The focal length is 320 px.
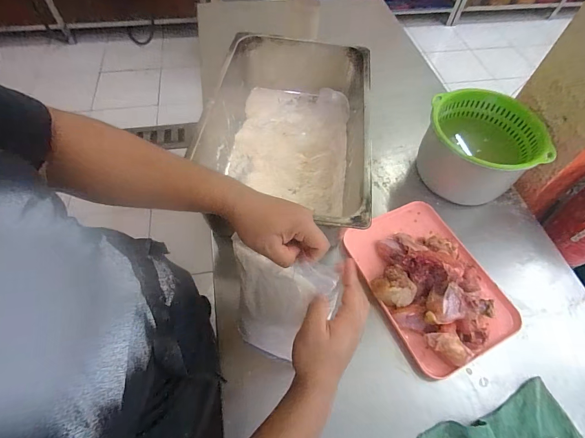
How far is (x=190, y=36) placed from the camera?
91.35 inches

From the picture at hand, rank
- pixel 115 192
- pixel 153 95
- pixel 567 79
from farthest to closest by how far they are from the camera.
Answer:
pixel 153 95
pixel 567 79
pixel 115 192

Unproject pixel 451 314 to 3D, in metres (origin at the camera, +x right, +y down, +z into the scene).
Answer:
(0.264, 0.158, 0.525)

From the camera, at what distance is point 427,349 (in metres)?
0.531

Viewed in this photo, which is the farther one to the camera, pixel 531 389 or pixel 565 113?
pixel 565 113

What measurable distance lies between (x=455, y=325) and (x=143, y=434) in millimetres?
464

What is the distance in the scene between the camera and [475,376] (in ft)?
1.743

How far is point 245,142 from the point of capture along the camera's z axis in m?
0.785

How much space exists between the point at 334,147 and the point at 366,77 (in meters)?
0.207

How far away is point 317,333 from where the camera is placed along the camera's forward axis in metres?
0.339

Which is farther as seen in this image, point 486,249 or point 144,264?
point 486,249

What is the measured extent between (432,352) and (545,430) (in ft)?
0.604

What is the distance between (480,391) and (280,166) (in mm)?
571

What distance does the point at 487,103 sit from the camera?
698 millimetres

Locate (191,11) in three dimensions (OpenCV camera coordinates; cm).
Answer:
(-69.6, -144.7, 222.8)

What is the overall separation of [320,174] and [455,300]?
378 millimetres

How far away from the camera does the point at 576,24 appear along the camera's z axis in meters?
0.547

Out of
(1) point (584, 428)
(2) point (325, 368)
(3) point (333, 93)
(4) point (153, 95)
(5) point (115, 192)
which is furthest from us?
(4) point (153, 95)

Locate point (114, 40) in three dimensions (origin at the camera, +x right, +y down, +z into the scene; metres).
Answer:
(-1.281, -1.291, 2.331)

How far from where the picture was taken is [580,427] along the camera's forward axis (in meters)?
0.487

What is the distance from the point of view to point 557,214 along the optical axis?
0.682 m

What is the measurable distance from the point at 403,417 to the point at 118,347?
45.2cm

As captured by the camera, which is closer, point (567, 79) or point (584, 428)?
point (584, 428)
